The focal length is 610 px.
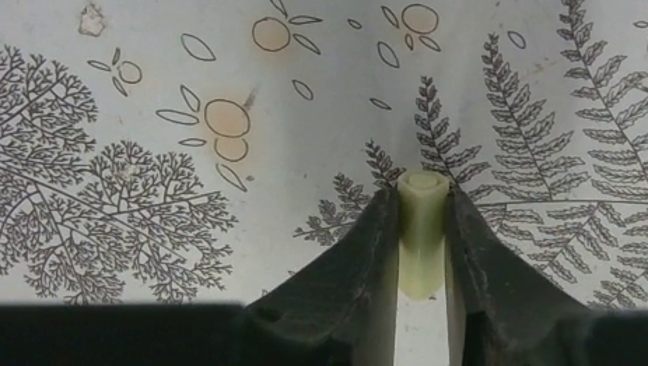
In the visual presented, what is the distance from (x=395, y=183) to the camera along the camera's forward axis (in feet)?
0.493

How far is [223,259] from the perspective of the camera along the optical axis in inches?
6.67

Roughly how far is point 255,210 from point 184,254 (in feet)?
0.082

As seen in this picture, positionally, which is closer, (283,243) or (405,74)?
(405,74)

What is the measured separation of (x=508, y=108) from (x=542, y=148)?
0.013 m

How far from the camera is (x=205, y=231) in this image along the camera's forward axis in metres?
0.166

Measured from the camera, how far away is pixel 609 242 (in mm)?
147

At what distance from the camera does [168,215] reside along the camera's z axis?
0.544 feet

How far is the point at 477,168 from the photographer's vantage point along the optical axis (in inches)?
5.69

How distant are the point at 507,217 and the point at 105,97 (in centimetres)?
10.2

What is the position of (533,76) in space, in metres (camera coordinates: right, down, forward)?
(0.048, -0.024, 0.132)

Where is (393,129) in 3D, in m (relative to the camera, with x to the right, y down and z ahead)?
(0.017, -0.013, 0.144)

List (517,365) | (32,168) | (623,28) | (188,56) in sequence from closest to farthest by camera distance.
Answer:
1. (517,365)
2. (623,28)
3. (188,56)
4. (32,168)

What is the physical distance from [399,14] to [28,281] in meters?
0.127

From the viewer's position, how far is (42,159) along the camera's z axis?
16.4cm

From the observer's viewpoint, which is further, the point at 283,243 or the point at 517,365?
the point at 283,243

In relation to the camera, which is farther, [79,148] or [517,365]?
[79,148]

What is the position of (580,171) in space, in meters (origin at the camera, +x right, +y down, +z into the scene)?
(0.062, -0.003, 0.140)

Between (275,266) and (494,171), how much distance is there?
64 mm

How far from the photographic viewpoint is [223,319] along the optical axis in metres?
0.037

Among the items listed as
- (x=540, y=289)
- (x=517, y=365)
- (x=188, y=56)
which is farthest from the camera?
(x=188, y=56)

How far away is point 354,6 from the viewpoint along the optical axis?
13.2 centimetres

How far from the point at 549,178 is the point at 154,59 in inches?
3.84
